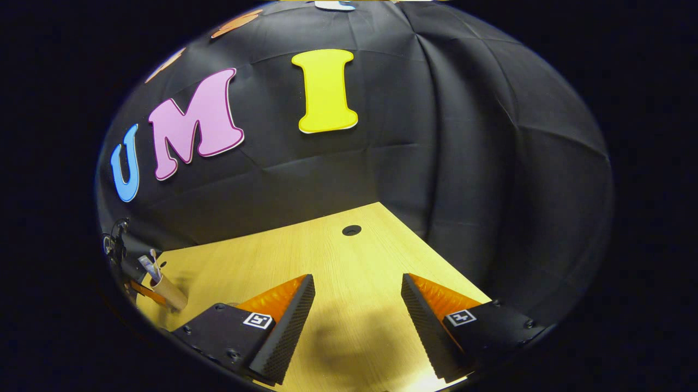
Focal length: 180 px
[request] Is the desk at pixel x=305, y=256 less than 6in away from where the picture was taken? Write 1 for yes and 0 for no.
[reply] 0
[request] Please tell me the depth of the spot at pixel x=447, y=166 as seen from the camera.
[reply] 18.9in
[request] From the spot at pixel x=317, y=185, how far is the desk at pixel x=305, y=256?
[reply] 9.4in
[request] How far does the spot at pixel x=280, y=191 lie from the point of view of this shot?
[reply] 19.3in
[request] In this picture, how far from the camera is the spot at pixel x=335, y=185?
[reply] 21.1in
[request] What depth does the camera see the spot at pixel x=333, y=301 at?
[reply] 9.8in
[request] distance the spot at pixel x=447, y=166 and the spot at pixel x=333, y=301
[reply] 20.2in
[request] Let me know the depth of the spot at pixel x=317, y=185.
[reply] 20.4in
